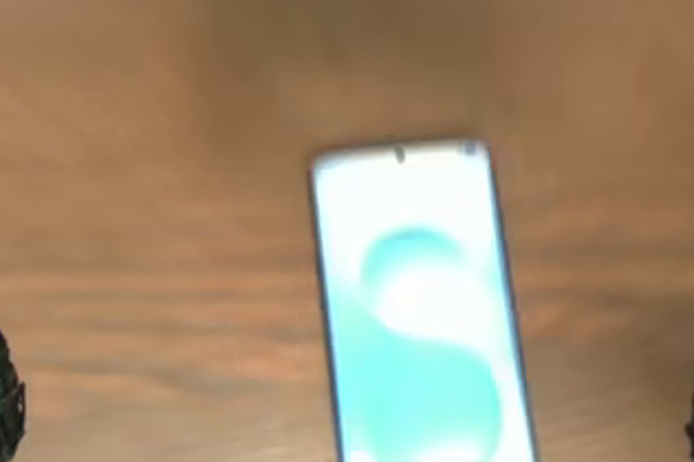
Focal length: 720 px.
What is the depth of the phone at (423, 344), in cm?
27.7
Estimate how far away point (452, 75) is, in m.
0.300
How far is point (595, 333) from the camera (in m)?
0.287
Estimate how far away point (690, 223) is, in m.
0.301
